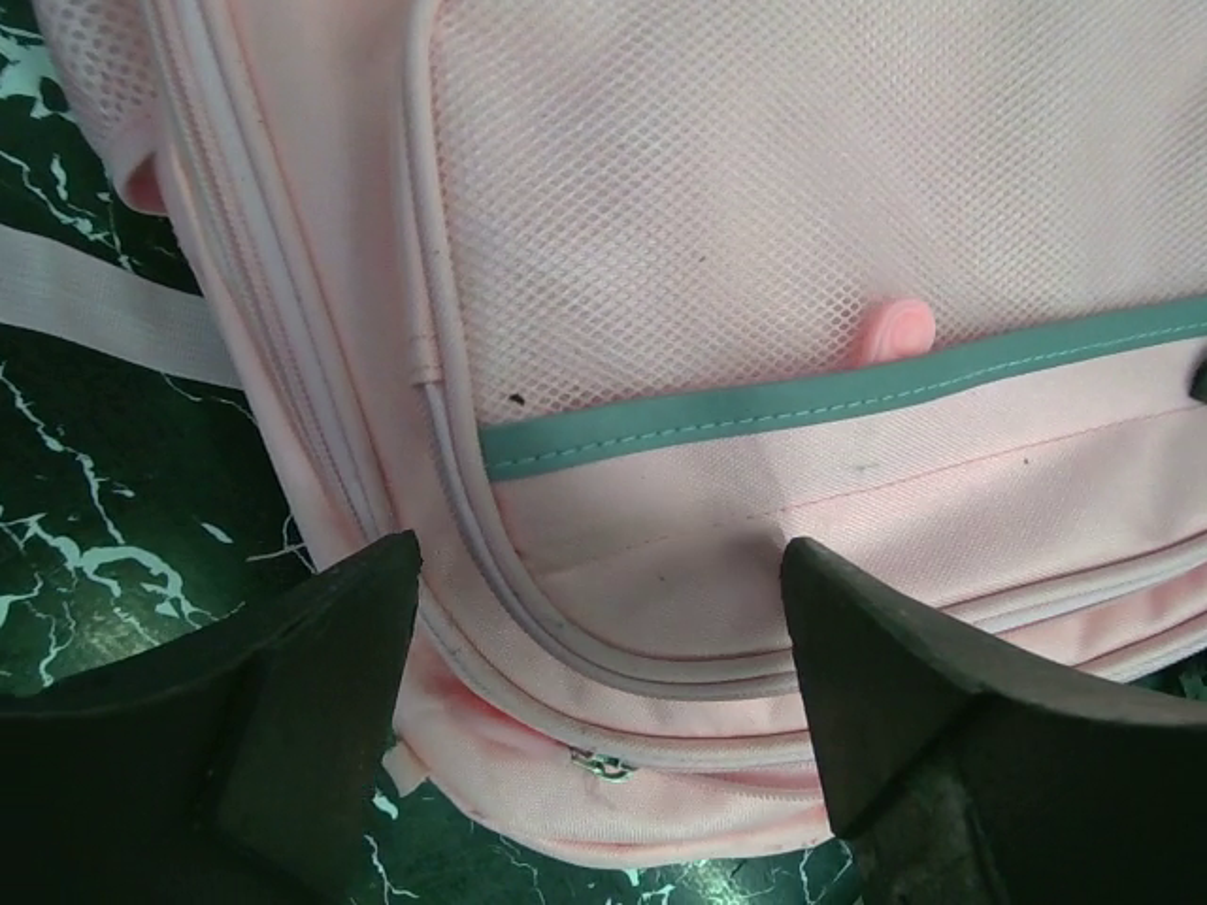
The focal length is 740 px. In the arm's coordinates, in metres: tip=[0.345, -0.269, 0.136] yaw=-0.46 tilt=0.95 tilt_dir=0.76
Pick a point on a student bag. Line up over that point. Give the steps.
Student bag: pixel (755, 247)
Going straight down, the gripper lands at: (596, 554)
Error right in the image ≈ 0.020 m
Error up in the image ≈ 0.059 m
Image right, in the arm's axes = (cos(yaw), sin(yaw)) = (cos(-0.46), sin(-0.46)) = (0.896, -0.444)
Image up, in the arm's axes = (-sin(yaw), cos(yaw)) = (0.444, 0.896)
Move = error right × image right + error up × image up = 0.020 × (0.896, -0.444) + 0.059 × (0.444, 0.896) = (0.044, 0.044) m
Goal = tip + move = (0.345, -0.269) + (0.044, 0.044) = (0.389, -0.225) m
Distance to move = √(0.044² + 0.044²) = 0.062 m
Lined up already (within 0.02 m)? 0.062 ≥ 0.02, so no
